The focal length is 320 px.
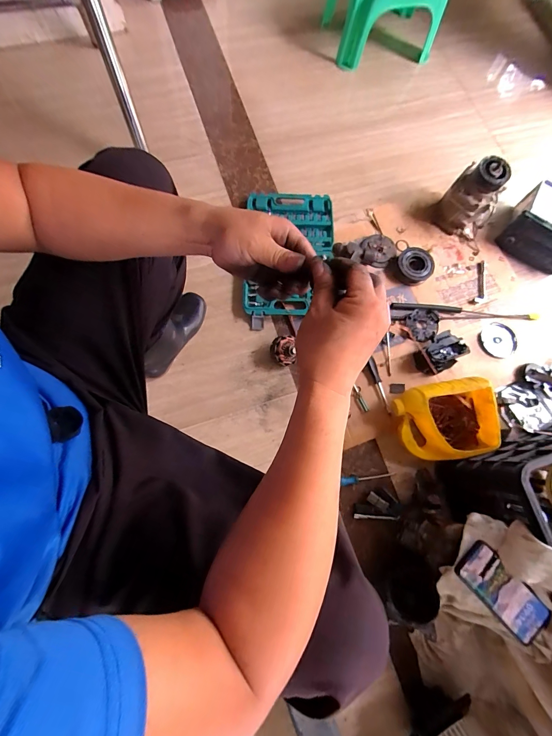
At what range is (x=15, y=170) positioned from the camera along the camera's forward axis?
340 mm

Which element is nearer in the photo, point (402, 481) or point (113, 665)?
point (113, 665)

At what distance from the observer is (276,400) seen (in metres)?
0.834

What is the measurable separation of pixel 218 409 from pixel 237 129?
90.0cm

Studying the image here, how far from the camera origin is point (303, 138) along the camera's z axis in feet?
3.455

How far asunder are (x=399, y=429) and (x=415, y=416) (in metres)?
0.055

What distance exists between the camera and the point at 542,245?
953mm

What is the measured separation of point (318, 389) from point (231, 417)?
22.84 inches

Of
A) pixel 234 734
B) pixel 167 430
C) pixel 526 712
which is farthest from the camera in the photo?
pixel 526 712

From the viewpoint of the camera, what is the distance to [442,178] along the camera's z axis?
1.084m

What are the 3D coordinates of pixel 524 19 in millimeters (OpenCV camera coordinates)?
(1065, -1494, 1379)

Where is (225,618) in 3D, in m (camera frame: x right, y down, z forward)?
(-0.035, 0.176, 0.226)

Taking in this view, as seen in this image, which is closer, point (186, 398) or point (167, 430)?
point (167, 430)

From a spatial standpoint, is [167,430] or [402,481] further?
[402,481]

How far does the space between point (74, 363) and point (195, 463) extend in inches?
8.83

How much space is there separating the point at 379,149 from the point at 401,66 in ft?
1.219

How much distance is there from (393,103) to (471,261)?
0.678 meters

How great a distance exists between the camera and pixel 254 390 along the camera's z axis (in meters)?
0.843

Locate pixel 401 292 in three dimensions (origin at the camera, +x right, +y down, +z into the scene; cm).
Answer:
(36.5, -21.8, 93.2)

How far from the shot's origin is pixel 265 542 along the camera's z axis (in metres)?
0.246

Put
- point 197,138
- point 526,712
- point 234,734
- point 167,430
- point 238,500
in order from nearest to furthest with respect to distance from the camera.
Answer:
point 234,734 < point 238,500 < point 167,430 < point 526,712 < point 197,138

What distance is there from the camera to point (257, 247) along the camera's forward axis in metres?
0.318

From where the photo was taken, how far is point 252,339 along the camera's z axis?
875mm
